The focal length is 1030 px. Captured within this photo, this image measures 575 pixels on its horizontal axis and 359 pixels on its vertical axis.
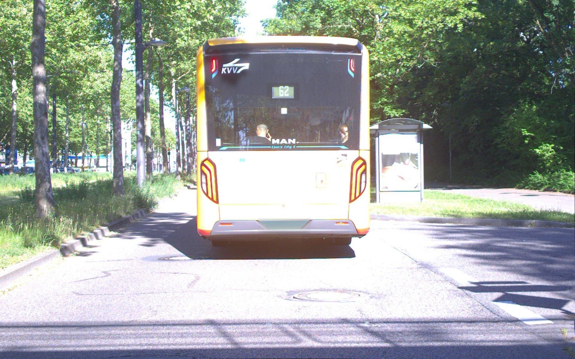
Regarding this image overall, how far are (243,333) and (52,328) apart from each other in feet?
6.05

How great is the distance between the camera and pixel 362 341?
865 centimetres

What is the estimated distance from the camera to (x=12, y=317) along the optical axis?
1000 centimetres

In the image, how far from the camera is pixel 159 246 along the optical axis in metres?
17.9

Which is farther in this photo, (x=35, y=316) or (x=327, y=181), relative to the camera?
(x=327, y=181)

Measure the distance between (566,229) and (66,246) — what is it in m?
10.9

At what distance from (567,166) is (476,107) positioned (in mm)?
10640

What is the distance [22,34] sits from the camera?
220 feet

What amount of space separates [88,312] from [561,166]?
3390 centimetres

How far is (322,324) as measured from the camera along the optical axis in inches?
370

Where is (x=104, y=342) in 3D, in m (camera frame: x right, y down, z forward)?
(-1.52, 1.39, 8.57)

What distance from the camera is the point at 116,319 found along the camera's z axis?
9.91 metres

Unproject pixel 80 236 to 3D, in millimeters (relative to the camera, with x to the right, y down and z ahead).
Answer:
(-3646, 1068, 18235)

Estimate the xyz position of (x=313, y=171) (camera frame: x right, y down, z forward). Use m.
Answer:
(0.39, -0.05, 14.39)

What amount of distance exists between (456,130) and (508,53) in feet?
30.3

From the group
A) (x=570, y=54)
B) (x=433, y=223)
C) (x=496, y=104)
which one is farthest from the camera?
(x=496, y=104)

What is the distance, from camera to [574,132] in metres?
42.1

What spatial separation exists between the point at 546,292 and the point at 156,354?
17.3 ft

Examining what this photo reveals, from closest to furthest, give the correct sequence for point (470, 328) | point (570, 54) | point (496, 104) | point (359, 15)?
point (470, 328) < point (570, 54) < point (359, 15) < point (496, 104)

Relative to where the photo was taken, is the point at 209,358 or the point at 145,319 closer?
the point at 209,358

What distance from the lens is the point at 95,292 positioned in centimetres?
1186

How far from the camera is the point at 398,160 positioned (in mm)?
32627

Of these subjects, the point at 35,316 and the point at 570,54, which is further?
the point at 570,54
